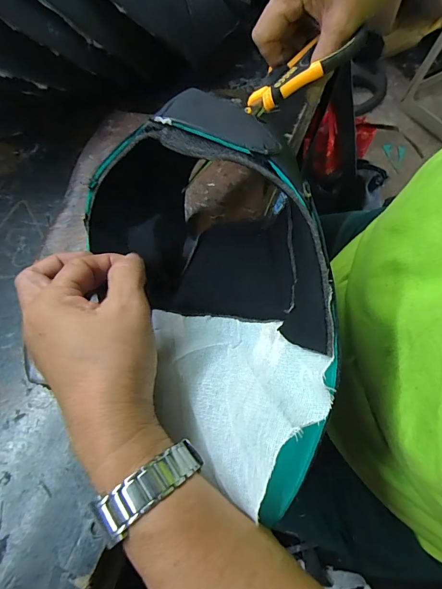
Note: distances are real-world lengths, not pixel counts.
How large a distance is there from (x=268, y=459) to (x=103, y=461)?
0.076 metres

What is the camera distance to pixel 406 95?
54.71 inches

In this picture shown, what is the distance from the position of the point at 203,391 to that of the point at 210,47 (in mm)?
369

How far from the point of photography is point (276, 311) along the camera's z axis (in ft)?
0.727

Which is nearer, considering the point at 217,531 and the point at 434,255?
the point at 217,531

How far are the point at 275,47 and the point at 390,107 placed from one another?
1.397 m

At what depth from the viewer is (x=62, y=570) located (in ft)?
0.669

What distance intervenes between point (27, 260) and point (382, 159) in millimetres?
1427

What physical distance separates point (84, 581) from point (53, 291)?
16.6cm

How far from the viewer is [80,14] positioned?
0.313 meters

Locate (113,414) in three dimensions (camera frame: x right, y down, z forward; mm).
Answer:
(-50, 56, 164)

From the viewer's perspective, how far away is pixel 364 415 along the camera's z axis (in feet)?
0.914

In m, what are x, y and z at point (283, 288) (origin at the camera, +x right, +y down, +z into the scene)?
(0.039, -0.003, 0.221)

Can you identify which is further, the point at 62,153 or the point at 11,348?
the point at 62,153

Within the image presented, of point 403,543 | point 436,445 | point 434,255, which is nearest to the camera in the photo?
point 436,445

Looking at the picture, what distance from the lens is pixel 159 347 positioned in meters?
0.234

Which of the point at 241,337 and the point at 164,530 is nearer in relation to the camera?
the point at 164,530

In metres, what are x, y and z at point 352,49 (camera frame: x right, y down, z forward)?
(0.099, -0.185, 0.266)

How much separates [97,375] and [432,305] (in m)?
0.188

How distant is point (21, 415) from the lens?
0.245 metres

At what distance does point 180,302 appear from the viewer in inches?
9.91

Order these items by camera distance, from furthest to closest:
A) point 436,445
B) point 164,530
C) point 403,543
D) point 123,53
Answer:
point 123,53, point 403,543, point 436,445, point 164,530

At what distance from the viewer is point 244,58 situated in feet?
1.393
